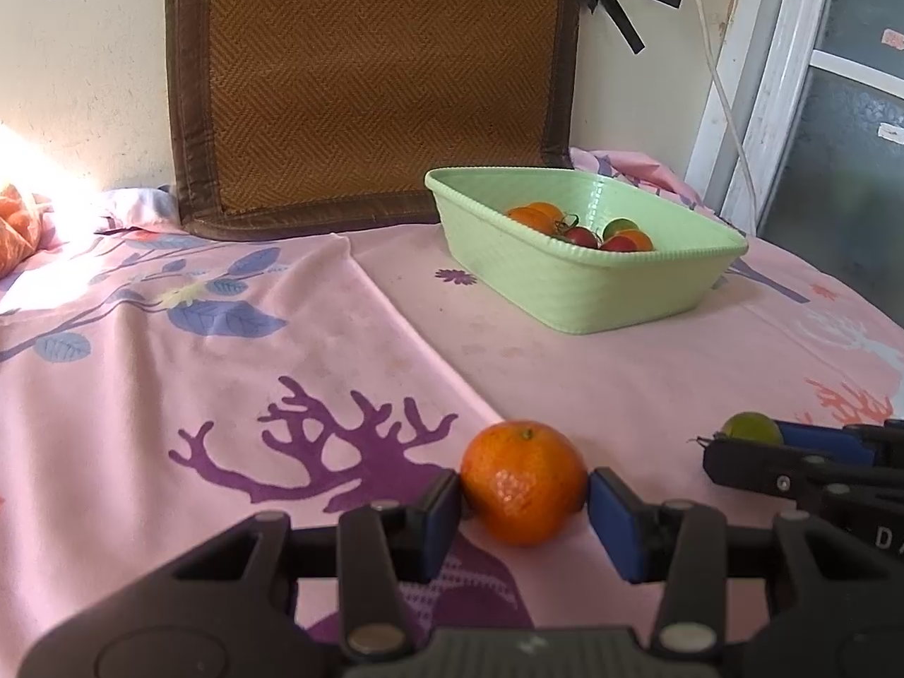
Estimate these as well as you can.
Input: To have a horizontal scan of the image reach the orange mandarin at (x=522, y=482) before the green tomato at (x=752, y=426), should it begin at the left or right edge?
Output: Left.
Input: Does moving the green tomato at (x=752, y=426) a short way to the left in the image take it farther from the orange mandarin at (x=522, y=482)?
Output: No.
